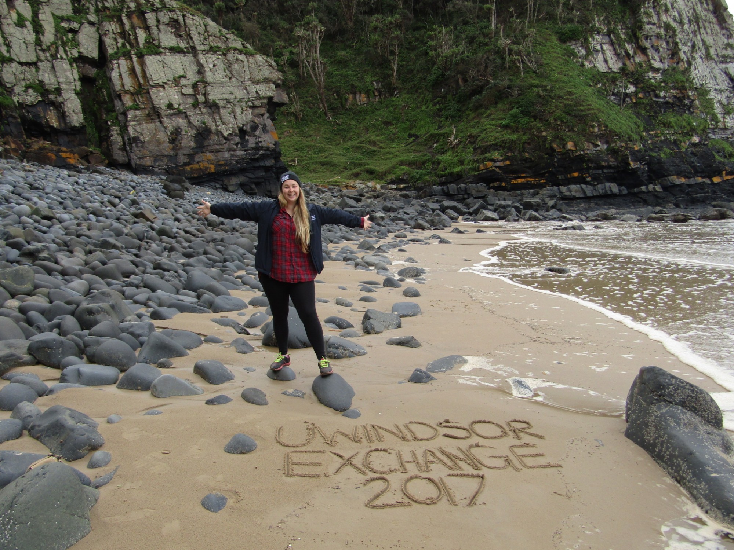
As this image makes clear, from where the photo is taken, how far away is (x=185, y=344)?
12.0ft

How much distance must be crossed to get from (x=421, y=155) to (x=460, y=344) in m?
29.5

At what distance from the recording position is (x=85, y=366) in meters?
2.91

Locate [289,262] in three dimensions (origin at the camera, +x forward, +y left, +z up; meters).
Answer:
(3.27, 0.55, 0.09)

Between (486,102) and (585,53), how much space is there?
10482 mm

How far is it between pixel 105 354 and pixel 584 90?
115 ft

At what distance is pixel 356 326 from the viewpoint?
4715 millimetres

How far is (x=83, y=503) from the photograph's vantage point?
174cm

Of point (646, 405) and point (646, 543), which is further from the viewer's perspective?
point (646, 405)

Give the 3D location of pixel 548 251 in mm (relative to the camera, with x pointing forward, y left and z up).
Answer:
(11492, -4553, 595)

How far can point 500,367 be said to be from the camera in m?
3.75

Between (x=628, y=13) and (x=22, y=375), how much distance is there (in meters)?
49.6

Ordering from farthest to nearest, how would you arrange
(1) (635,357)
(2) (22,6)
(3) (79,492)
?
(2) (22,6) → (1) (635,357) → (3) (79,492)

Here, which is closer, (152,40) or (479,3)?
(152,40)

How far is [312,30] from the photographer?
1534 inches

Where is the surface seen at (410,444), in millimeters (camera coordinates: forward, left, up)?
(2502, -238, -931)

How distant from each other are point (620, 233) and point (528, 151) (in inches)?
520

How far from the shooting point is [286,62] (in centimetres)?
4338

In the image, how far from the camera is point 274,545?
1.72 metres

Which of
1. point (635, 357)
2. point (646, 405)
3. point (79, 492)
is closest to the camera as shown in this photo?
point (79, 492)

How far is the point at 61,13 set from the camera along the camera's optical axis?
14.8 metres

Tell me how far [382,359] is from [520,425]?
1352 millimetres
